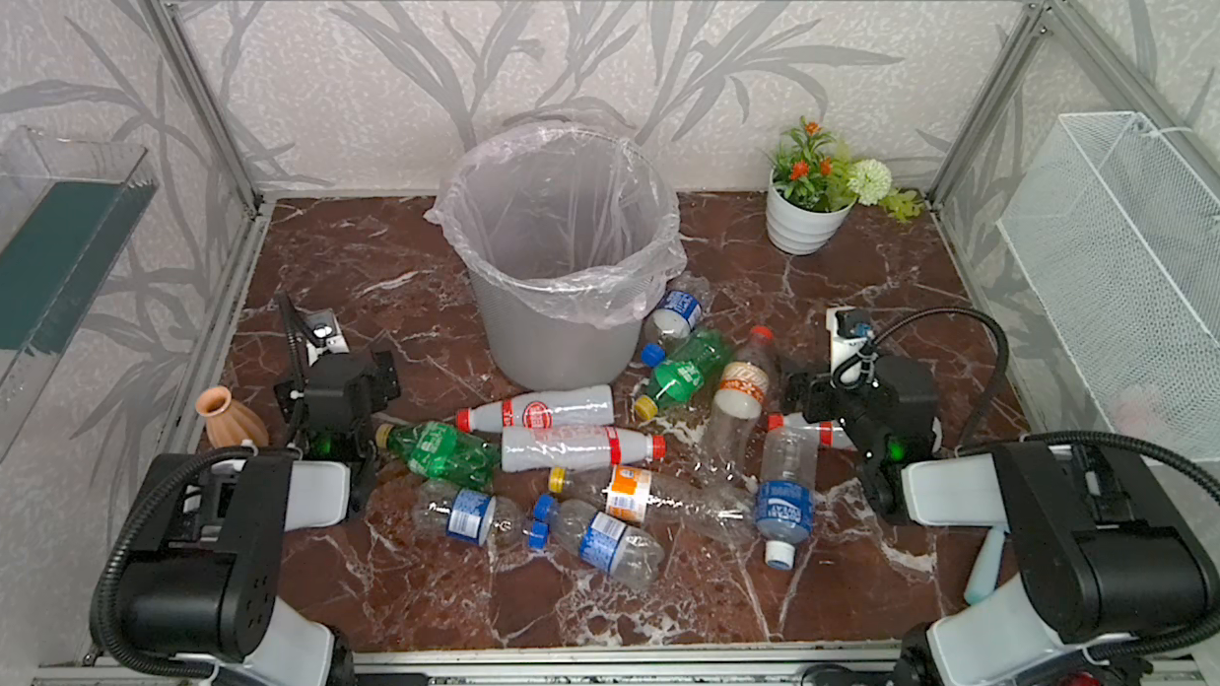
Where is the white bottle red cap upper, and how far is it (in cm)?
(593, 405), 91.7 cm
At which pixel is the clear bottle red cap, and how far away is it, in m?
(742, 391), 0.930 m
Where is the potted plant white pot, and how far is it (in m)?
(793, 230), 1.094 m
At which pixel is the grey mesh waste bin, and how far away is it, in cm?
(534, 347), 90.4 cm
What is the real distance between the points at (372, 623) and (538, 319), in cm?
39.0
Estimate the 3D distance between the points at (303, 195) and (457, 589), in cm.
71.8
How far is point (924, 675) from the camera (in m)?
0.669
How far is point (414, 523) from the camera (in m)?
0.859
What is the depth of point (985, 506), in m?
0.581
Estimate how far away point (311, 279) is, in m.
1.126
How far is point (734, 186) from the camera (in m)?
1.264
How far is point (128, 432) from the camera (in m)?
0.948
